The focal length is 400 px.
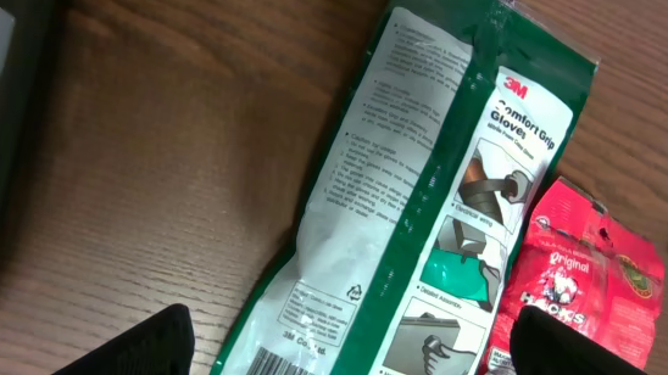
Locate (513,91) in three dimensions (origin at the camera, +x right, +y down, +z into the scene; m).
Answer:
(0.100, -0.053, 0.216)

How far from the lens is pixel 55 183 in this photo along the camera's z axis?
0.203 meters

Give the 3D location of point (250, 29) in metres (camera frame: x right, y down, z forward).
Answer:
(-0.046, -0.088, 0.221)

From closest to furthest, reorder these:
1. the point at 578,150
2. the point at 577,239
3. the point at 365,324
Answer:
the point at 365,324
the point at 577,239
the point at 578,150

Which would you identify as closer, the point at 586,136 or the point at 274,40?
the point at 274,40

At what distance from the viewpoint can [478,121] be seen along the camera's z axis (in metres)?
0.210

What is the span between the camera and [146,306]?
20.9 centimetres

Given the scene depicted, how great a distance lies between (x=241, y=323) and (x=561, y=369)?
0.153 meters

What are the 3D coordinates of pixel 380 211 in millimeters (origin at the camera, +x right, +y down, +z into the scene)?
(23, 12, 196)

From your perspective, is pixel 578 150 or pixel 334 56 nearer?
pixel 334 56

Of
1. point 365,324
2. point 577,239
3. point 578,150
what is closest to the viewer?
point 365,324

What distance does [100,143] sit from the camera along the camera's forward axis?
0.678ft

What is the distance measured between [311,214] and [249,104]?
0.073m

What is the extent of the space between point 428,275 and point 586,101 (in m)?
0.169

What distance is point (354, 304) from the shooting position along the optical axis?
19.2 cm

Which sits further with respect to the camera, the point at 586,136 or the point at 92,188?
the point at 586,136

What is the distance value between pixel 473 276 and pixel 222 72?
6.87 inches

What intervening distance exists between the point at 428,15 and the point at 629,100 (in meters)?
0.163

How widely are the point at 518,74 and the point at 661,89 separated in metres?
0.136

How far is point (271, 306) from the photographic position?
19.0cm

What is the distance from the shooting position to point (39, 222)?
0.201 meters

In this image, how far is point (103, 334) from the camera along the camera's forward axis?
8.07 inches

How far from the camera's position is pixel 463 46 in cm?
21.4
